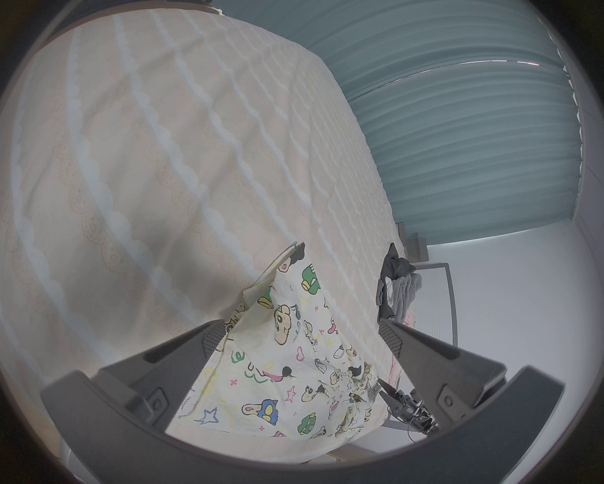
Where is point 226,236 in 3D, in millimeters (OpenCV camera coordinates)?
(-79, -6, 162)

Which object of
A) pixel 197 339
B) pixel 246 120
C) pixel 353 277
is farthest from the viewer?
pixel 353 277

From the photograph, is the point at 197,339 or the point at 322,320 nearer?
the point at 197,339

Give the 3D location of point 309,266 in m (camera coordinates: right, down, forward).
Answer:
(0.011, 0.034, 0.236)

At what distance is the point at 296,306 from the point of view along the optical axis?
188 mm

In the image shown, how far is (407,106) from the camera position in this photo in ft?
2.709

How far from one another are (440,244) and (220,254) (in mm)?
2183

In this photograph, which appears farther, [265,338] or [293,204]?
[293,204]

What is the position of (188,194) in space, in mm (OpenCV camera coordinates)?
(-108, -46, 134)

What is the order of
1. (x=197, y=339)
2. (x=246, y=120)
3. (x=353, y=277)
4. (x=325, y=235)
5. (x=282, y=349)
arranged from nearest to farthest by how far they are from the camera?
(x=197, y=339)
(x=282, y=349)
(x=246, y=120)
(x=325, y=235)
(x=353, y=277)

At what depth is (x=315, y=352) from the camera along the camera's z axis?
0.741 ft

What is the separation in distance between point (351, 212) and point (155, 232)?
442 millimetres

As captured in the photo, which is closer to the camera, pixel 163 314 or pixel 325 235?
pixel 163 314

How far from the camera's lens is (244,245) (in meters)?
0.179

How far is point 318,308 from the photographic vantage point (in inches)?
9.81

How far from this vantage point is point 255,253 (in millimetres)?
191

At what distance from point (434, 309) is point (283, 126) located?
64.58 inches

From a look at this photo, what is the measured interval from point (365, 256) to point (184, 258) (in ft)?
1.591

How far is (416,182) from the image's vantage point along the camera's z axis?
1.216 meters

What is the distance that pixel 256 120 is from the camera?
0.705 feet

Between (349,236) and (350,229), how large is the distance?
24mm

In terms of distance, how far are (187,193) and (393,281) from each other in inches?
29.17

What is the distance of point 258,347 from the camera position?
0.118 metres
